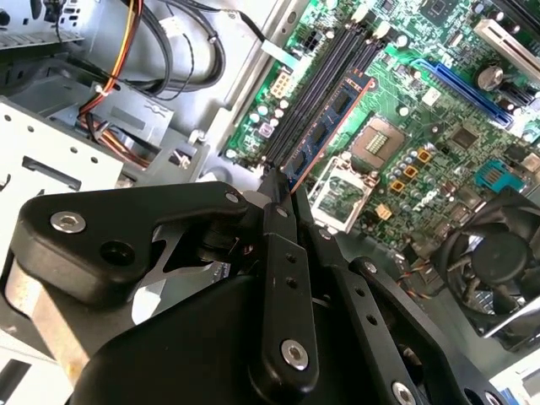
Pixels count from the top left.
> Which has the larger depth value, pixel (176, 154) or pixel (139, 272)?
pixel (176, 154)
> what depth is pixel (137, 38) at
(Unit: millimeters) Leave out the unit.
274
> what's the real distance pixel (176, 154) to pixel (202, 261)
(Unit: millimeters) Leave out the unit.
192
